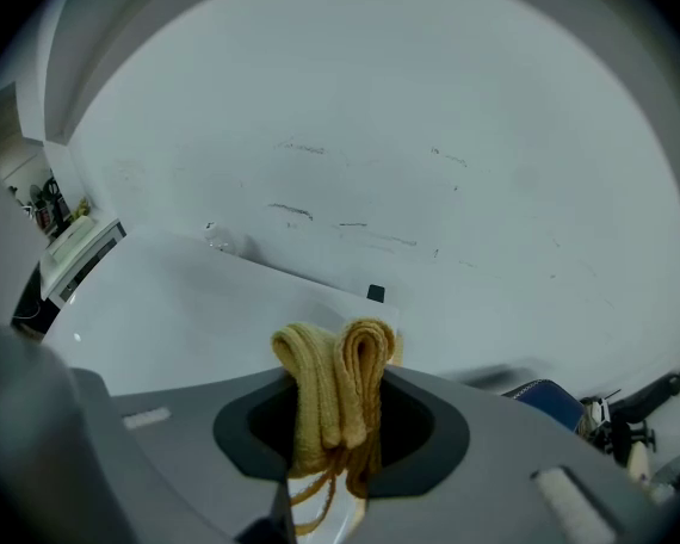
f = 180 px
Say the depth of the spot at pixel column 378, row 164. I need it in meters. Depth: 0.199m.
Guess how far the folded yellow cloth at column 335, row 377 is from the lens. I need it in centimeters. Its depth is about 8.5cm.
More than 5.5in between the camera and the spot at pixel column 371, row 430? no
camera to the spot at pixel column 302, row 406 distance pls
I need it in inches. The camera is 3.1in from the spot at pixel column 302, row 406.
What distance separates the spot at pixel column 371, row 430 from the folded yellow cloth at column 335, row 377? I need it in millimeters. approx 37mm
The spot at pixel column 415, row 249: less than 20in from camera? yes
